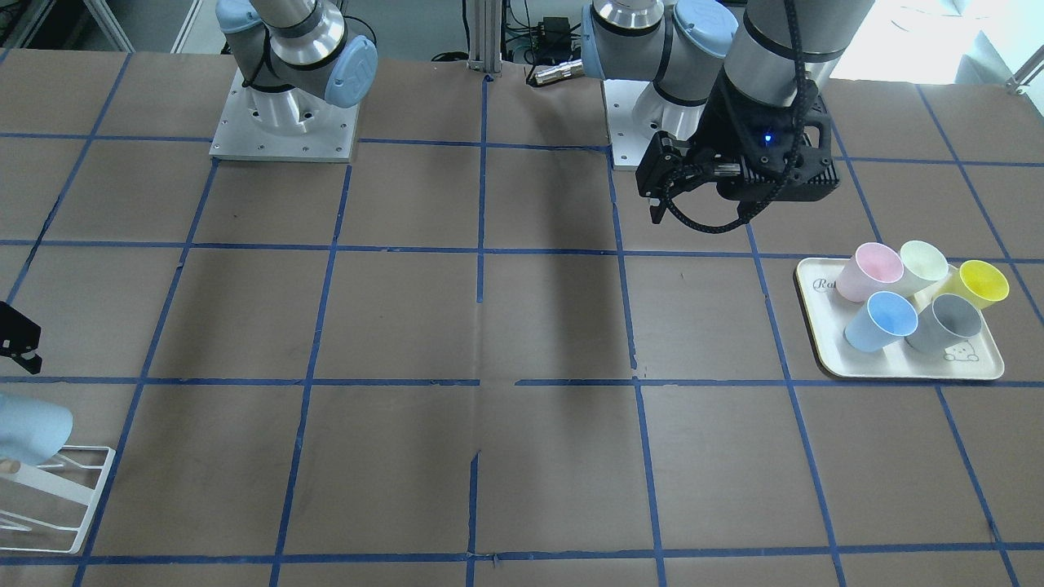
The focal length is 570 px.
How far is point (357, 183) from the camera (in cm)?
103.3
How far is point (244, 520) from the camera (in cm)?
74.2
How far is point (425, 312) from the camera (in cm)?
90.7
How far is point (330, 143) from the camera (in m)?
1.059
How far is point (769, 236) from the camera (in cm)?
101.8
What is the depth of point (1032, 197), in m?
1.090
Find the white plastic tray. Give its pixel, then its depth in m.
(979, 355), 0.909 m
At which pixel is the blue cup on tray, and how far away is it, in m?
(886, 318), 0.895 m
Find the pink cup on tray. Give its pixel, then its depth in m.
(873, 265), 0.936 m
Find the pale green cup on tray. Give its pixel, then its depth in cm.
(922, 265), 93.7 cm
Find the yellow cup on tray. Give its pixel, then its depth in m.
(976, 280), 0.923 m
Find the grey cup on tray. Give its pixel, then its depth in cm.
(948, 319), 88.8 cm
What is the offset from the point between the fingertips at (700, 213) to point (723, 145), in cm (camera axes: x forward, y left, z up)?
-11.8, 1.7, 3.7
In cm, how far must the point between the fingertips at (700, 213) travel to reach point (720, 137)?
12.9
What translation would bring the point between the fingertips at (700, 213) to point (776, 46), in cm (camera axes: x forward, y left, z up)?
-19.7, 1.0, 8.3
